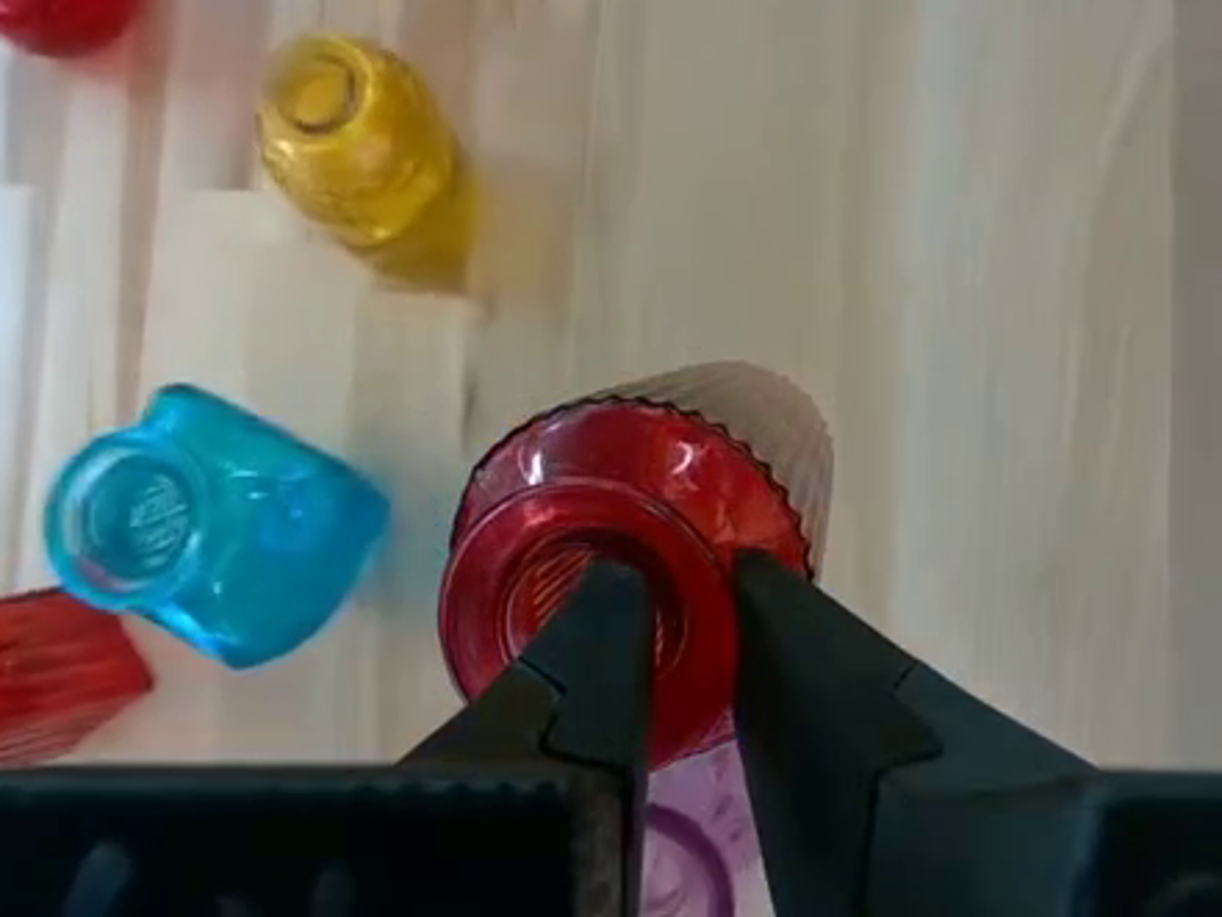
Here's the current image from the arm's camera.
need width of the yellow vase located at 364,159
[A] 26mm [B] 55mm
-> B
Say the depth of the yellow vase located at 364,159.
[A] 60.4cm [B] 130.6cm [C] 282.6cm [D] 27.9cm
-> D
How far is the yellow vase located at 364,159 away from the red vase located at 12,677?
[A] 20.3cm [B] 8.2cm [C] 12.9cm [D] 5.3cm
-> A
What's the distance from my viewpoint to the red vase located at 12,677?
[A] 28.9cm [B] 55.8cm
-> A
